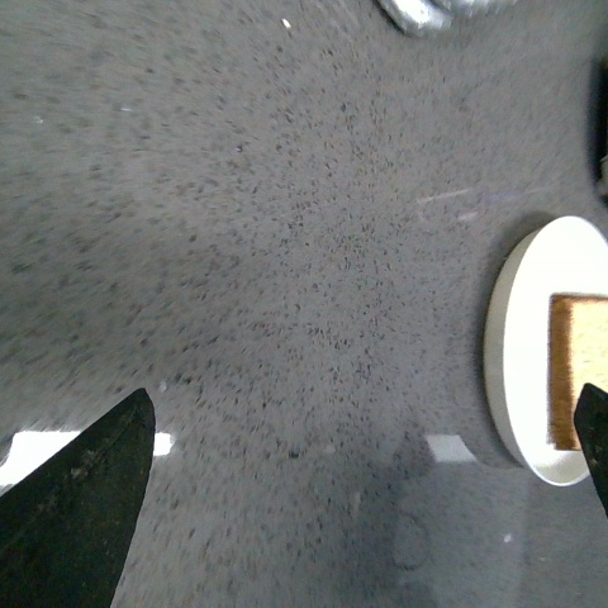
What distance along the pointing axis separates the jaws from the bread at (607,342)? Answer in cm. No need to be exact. It's 21 centimetres.
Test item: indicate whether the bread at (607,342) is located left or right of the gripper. For the bread at (607,342), it's right.
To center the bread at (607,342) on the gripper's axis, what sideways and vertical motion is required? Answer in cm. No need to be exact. You'd move 20 centimetres right and 13 centimetres down.
